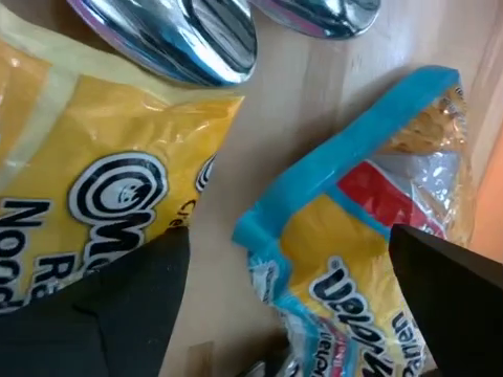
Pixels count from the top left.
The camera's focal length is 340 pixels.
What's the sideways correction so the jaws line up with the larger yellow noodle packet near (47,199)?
left 0.058 m
